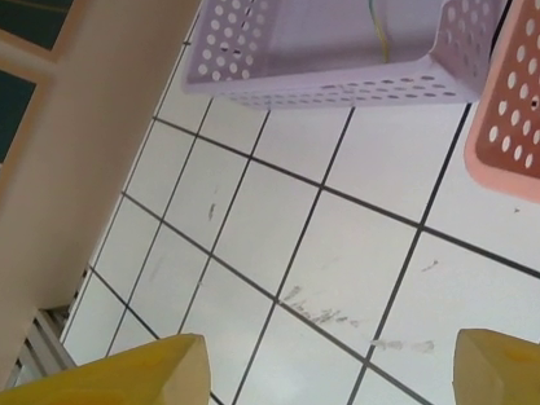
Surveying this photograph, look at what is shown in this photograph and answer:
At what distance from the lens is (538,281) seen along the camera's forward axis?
0.932ft

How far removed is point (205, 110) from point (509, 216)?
1.177 feet

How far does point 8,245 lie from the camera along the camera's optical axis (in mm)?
677

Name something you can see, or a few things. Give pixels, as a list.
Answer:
- lilac basket (332, 87)

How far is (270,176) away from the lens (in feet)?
1.528

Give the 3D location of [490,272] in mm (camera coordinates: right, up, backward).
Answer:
(135, -43, -305)

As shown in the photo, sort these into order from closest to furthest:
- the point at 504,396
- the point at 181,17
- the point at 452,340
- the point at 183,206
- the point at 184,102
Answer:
the point at 504,396 < the point at 452,340 < the point at 183,206 < the point at 184,102 < the point at 181,17

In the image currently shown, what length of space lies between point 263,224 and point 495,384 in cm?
38.8

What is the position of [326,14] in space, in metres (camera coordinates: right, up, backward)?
(0.052, 0.173, -0.457)

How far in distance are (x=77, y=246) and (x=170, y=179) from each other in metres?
0.229

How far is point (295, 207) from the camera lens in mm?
434

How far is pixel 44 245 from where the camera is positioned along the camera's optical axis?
27.67 inches

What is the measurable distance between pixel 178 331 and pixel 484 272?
306 mm

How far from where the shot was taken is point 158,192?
59.0 cm

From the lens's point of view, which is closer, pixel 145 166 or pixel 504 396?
pixel 504 396

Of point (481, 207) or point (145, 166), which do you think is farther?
point (145, 166)

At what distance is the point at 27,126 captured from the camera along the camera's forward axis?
0.644 meters

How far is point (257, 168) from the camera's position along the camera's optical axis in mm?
481
